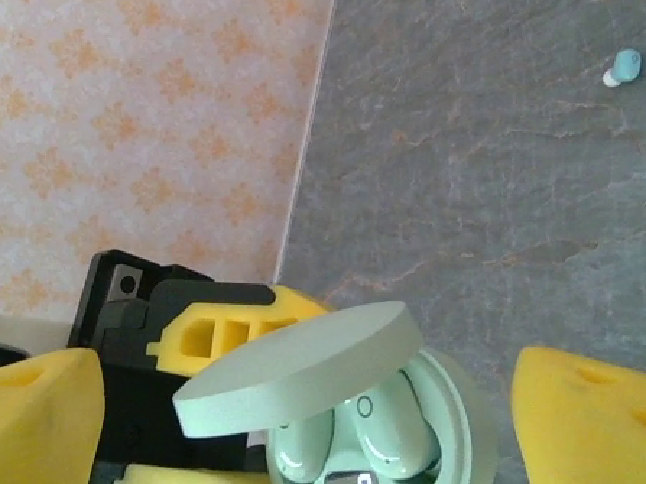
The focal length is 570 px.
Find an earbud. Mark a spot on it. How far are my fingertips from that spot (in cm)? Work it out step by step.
Where the fingertips would meet: pixel (307, 373), depth ≈ 9.3 cm
Earbud: pixel (401, 447), depth ≈ 10.8 cm
Forward = object depth - fingertip depth = 10.8 - 9.3 = 1.5 cm
Right of the fingertips ≈ 1.8 cm
Down from the fingertips ≈ 2.0 cm
Straight-line distance = √(forward² + right² + down²) = √(1.5² + 1.8² + 2.0²) = 3.1 cm
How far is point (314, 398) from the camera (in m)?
0.099
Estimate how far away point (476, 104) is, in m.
0.492
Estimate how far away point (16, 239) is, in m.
0.643
